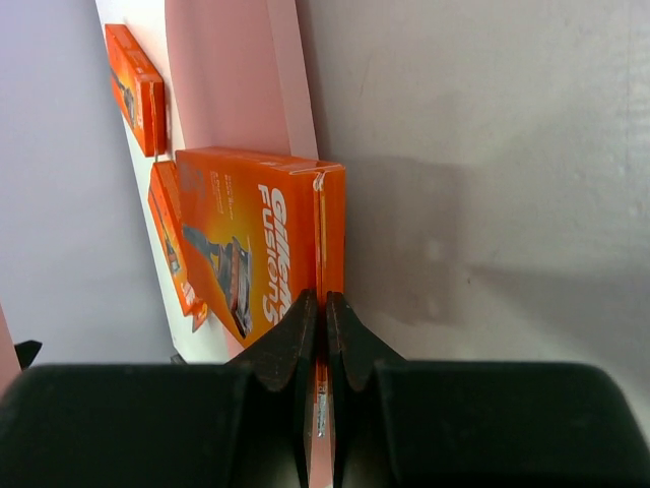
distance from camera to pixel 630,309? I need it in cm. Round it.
~11 cm
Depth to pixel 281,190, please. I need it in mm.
~147 mm
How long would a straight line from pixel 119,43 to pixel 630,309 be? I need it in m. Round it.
~0.57 m
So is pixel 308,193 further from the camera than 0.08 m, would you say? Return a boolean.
True
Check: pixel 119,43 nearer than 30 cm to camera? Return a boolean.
False
